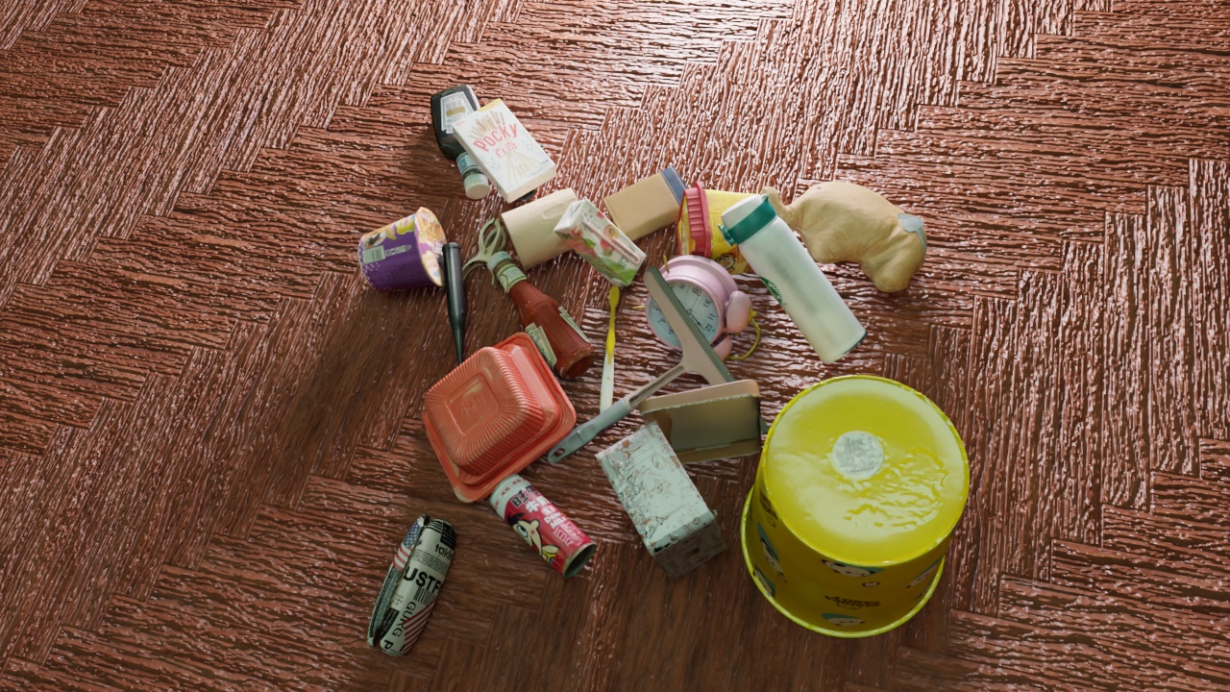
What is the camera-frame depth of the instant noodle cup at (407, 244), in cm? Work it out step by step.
Opposite edges: (359, 242), (447, 242)
Actual span across the line of sight ≈ 12.3 cm
Span in pixels = 447 - 359 = 88 px
Focal length ≈ 880 px
Distance from the camera = focal length · actual span / span in pixels = 880 · 12.3 / 88 = 123.0 cm
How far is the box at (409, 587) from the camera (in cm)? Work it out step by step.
Opposite edges: (441, 519), (384, 652)
Actual span across the line of sight ≈ 17.1 cm
Span in pixels = √((441 - 384)² + (652 - 519)²) = 145 px
Distance from the camera = focal length · actual span / span in pixels = 880 · 17.1 / 145 = 103.8 cm
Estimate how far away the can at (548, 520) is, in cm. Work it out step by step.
Opposite edges: (499, 483), (584, 566)
Actual span across the line of sight ≈ 14.2 cm
Span in pixels = √((584 - 499)² + (566 - 483)²) = 119 px
Distance from the camera = focal length · actual span / span in pixels = 880 · 14.2 / 119 = 105.0 cm
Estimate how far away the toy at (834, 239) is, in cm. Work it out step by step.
Opposite edges: (762, 190), (924, 262)
Actual span across the line of sight ≈ 22.7 cm
Span in pixels = √((924 - 762)² + (262 - 190)²) = 177 px
Distance from the camera = focal length · actual span / span in pixels = 880 · 22.7 / 177 = 112.9 cm
